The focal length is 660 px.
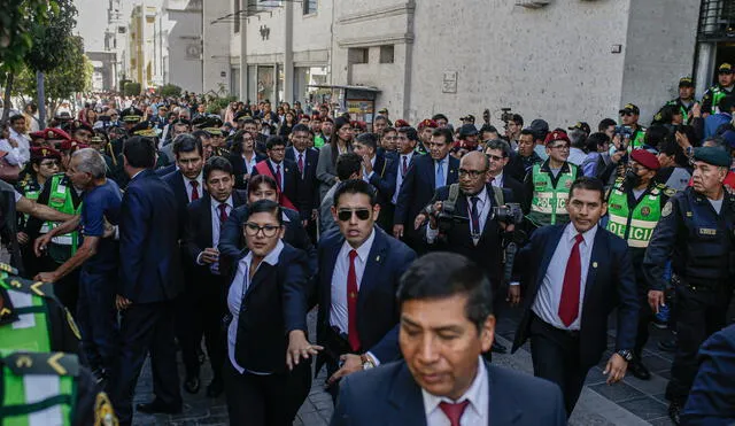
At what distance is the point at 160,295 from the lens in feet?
15.9

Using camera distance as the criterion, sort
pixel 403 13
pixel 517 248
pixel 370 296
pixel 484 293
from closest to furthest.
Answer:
pixel 484 293
pixel 370 296
pixel 517 248
pixel 403 13

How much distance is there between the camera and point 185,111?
16344 millimetres

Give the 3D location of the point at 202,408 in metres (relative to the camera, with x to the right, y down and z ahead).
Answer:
(-1.32, 1.57, 5.33)

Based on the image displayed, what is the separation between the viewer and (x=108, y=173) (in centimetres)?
783

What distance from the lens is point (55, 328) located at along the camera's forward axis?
8.35ft

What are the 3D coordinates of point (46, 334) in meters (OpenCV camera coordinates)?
(-1.22, 0.46, 2.52)

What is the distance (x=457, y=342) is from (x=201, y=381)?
4.48 m

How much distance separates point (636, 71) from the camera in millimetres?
12445

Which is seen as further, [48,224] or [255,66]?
[255,66]

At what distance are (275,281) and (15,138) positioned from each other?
9.88 meters

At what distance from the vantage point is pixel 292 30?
1282 inches

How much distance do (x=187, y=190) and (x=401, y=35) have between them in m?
16.2

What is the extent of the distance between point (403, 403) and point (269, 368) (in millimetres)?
2023

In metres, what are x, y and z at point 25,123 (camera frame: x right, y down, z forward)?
(-6.52, -1.71, 12.67)

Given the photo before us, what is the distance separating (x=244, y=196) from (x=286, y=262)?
1974 mm

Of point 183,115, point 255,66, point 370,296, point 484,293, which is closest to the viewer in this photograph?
point 484,293

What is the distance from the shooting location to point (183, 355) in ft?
18.9

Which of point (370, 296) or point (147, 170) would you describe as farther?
point (147, 170)

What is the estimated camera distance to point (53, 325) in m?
2.54

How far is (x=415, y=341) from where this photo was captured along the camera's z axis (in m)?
1.89

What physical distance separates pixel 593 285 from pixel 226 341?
236 centimetres

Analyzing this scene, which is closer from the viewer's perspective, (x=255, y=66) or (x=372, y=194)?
(x=372, y=194)
